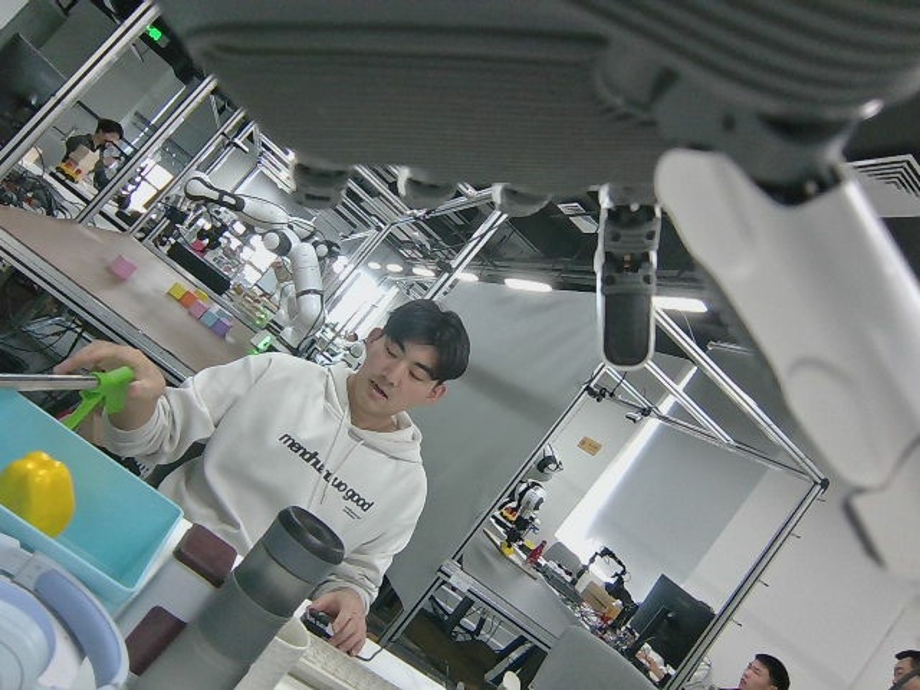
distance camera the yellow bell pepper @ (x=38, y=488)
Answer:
approx. 0.648 m
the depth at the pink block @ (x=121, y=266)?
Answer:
approx. 2.581 m
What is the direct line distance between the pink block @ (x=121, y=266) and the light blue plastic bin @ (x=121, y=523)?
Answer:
approx. 2.111 m
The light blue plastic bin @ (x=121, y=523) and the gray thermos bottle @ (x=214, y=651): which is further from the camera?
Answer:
the light blue plastic bin
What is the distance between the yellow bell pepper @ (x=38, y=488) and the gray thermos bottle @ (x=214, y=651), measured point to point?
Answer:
approx. 0.242 m
